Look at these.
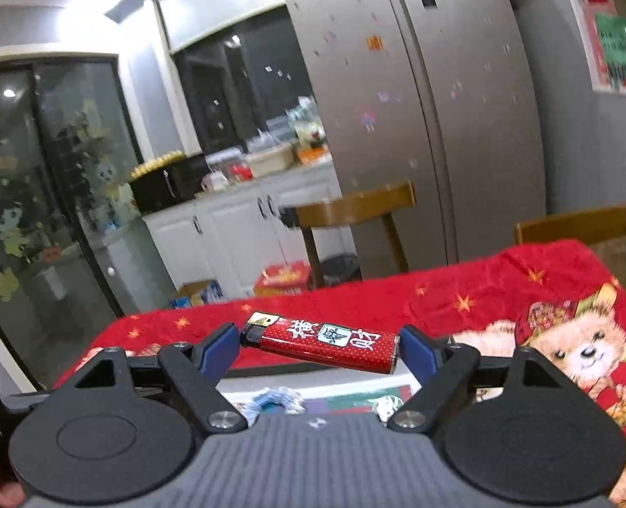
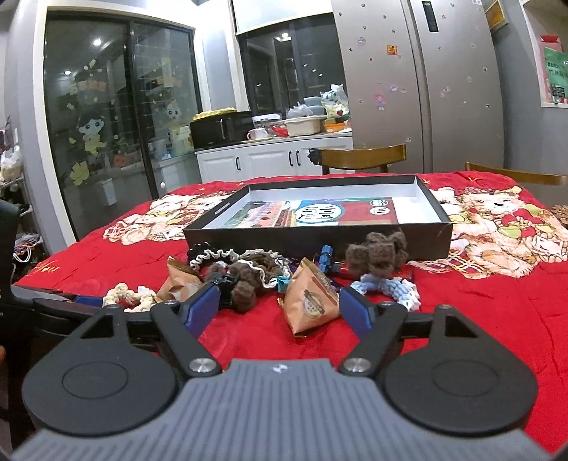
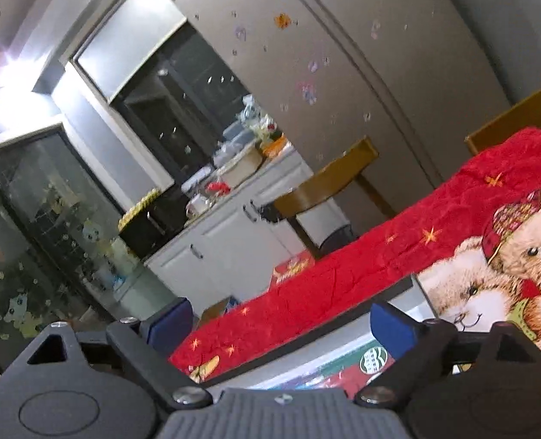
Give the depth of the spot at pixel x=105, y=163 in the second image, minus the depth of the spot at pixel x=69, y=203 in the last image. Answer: -45.8 centimeters
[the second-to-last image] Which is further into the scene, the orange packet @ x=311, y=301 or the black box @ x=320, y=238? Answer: the black box
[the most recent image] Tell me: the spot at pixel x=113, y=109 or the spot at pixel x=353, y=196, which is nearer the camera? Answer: the spot at pixel x=353, y=196
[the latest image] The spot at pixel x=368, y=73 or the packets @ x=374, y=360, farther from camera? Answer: the spot at pixel x=368, y=73
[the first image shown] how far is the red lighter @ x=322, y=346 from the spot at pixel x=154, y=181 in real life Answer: 196.9 centimeters
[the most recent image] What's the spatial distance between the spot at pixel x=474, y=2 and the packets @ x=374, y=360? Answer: 129.8 centimeters
